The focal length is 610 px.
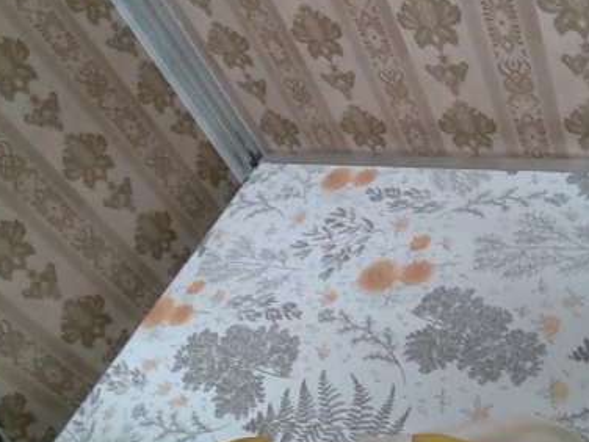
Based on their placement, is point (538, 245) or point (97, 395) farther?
point (97, 395)

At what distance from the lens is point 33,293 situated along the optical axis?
2.352 feet

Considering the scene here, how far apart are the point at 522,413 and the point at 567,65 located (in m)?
0.32

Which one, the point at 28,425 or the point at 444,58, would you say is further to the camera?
the point at 28,425

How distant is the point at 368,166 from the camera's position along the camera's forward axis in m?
0.75

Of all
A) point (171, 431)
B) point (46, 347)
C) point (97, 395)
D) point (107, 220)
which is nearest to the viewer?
point (171, 431)

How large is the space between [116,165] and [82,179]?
50 mm

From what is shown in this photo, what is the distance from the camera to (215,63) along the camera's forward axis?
0.82 meters

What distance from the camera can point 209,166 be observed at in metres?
0.89

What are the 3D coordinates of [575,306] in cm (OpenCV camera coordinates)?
(22.8, 6.9, 48.1)

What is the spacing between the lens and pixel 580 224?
53.4 centimetres

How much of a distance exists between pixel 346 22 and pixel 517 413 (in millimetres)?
425

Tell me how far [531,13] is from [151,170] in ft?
1.66

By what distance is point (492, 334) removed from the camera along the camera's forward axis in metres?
0.50

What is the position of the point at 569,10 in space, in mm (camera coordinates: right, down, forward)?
(235, -180, 509)

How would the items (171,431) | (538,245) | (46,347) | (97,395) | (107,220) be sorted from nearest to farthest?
(538,245) → (171,431) → (97,395) → (46,347) → (107,220)

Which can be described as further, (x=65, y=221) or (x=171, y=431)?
(x=65, y=221)

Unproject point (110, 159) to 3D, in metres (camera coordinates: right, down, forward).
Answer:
(-0.227, -0.076, 0.775)

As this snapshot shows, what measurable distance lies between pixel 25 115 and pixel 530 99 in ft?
1.77

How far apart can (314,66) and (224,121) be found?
0.20m

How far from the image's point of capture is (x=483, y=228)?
1.925 ft

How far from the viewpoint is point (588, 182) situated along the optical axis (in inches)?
22.19

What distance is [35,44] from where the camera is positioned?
0.69m
